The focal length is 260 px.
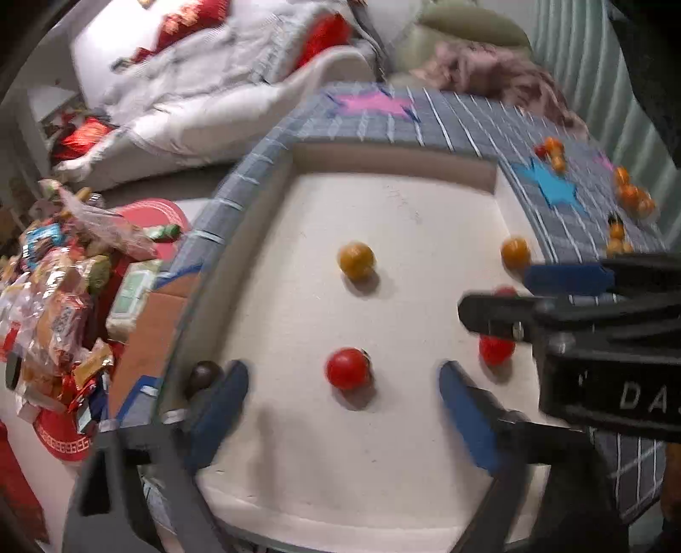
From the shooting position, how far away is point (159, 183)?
1297 millimetres

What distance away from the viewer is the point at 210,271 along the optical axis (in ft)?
0.442

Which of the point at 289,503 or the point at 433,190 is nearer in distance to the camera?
the point at 289,503

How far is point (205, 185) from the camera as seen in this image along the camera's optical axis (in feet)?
3.915

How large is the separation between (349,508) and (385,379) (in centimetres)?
7.0

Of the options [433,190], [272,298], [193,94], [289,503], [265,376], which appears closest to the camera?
[289,503]

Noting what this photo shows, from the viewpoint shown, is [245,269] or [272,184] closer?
[245,269]

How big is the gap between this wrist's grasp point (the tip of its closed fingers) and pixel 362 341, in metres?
0.016

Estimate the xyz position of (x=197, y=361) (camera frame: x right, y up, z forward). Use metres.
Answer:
(-0.078, -0.038, 0.121)

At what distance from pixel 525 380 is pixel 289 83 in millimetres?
1087

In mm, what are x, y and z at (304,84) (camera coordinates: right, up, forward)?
(-142, 740, 721)

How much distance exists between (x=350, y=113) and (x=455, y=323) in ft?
1.199

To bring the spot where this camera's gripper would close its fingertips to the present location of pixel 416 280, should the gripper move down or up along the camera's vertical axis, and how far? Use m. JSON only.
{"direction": "up", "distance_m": 0.041}

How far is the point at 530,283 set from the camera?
0.413 ft

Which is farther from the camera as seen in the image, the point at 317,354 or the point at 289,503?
the point at 317,354

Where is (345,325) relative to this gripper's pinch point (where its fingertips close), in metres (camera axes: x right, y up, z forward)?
(0.001, 0.015, 0.015)

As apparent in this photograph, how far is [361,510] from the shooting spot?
0.091 meters

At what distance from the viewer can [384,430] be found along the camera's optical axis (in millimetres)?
113

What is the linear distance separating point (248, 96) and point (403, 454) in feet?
3.934

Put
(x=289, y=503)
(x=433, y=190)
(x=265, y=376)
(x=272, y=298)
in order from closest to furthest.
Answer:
(x=289, y=503) < (x=265, y=376) < (x=272, y=298) < (x=433, y=190)

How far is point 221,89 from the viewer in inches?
42.96

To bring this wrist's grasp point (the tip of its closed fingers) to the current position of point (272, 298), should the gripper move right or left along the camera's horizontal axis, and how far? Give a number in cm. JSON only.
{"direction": "left", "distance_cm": 4.4}

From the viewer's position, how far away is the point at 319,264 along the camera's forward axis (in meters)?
0.171

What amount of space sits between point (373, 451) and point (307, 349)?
64 mm

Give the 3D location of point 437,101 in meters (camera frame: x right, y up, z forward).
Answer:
(0.191, 0.385, 0.405)

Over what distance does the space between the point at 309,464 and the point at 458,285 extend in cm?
13.5

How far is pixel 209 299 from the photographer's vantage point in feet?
0.437
